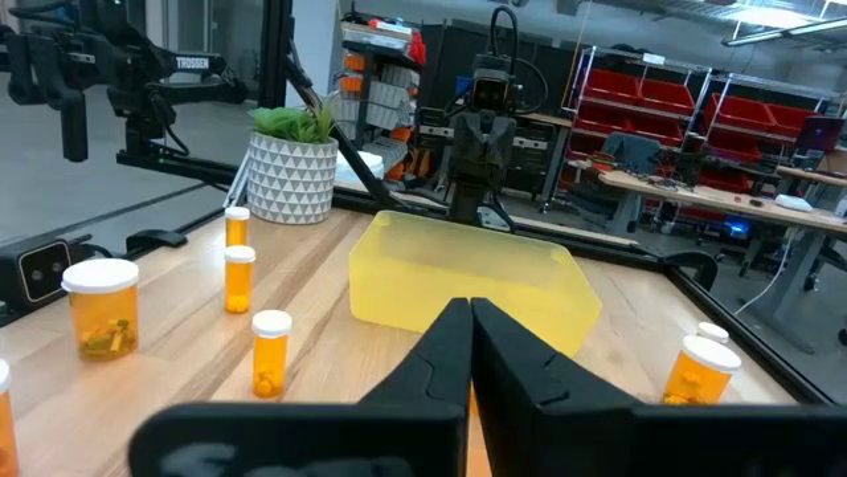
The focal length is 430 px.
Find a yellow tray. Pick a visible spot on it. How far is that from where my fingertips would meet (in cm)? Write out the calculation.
Where the fingertips would meet: pixel (467, 314), depth ≈ 10.9 cm
Yellow tray: pixel (425, 260), depth ≈ 58.7 cm
Forward = object depth - fingertip depth = 58.7 - 10.9 = 47.8 cm
Right of the fingertips ≈ -1.1 cm
Down from the fingertips ≈ 0.8 cm
Straight-line distance = √(forward² + right² + down²) = √(47.8² + (-1.1)² + 0.8²) = 47.8 cm
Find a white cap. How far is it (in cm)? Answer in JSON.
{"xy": [101, 276], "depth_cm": 30.7}
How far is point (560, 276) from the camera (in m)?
0.524
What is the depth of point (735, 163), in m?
3.508
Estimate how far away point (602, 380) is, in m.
0.064
